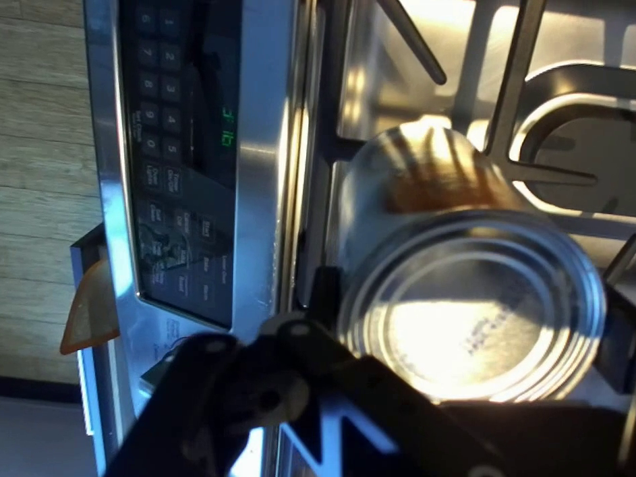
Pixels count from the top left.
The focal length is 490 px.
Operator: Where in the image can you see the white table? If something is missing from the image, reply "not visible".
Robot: not visible
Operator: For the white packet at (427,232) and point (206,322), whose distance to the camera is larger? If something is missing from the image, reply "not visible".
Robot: not visible
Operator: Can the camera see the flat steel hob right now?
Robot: yes
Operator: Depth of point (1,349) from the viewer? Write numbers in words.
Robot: one hundred sixty centimetres
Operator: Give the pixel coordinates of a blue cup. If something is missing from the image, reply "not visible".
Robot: not visible
